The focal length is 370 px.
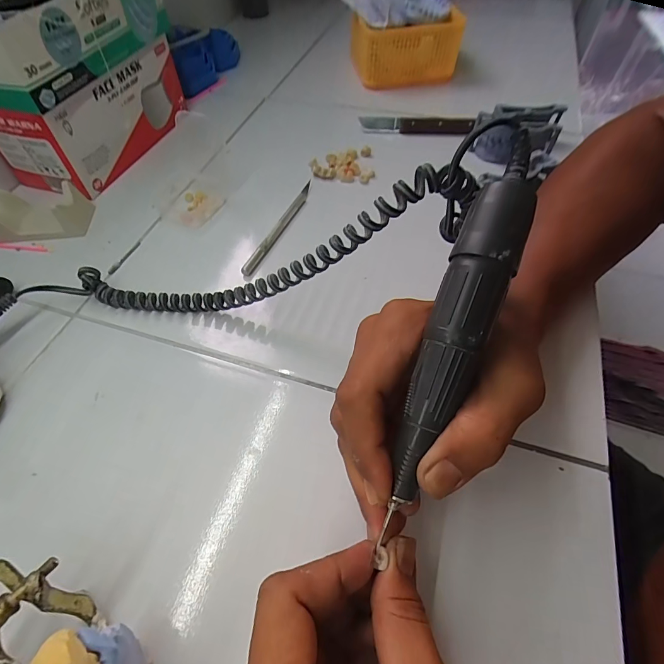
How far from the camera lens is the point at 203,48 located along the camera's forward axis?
0.51 metres

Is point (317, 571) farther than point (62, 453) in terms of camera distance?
No

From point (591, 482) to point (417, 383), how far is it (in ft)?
0.49

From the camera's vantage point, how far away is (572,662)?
0.570 ft

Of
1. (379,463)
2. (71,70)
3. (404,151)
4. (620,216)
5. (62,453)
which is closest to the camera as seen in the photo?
(379,463)

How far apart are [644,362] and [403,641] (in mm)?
1287

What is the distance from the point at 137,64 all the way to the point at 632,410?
4.301ft

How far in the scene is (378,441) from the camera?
0.16 metres

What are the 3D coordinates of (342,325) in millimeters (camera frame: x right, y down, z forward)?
(8, -4, 299)

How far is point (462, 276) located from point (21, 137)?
41.9 centimetres

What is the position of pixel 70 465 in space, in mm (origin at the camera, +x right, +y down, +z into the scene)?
(-171, 88, 230)

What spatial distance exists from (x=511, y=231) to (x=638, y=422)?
1.19 meters

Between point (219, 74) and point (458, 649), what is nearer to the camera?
point (458, 649)

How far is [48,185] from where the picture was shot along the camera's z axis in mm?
391

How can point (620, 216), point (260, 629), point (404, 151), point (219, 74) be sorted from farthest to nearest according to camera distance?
point (219, 74) → point (404, 151) → point (620, 216) → point (260, 629)

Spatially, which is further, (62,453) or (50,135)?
(50,135)

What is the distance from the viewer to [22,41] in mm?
286

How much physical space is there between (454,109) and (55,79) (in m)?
0.56

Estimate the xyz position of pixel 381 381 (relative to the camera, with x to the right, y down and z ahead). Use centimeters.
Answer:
(2.2, 2.3, 16.4)

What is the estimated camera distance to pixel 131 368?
273mm

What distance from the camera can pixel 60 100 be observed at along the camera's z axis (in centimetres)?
32.6

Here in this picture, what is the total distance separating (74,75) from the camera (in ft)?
1.09

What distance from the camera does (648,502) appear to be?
1.301ft
